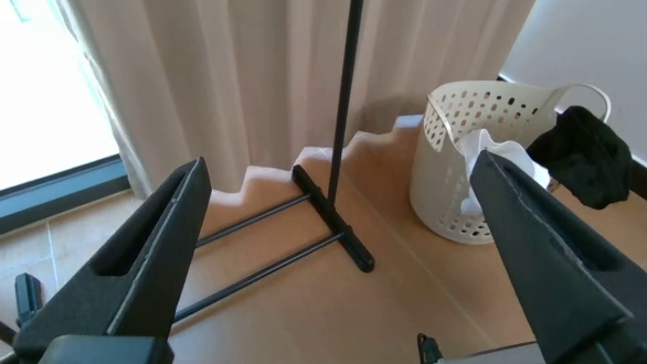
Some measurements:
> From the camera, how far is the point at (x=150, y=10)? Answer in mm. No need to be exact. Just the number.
659
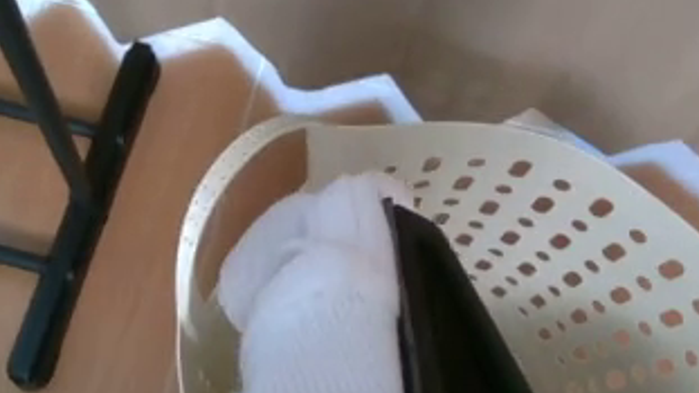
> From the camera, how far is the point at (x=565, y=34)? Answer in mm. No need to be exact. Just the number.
692
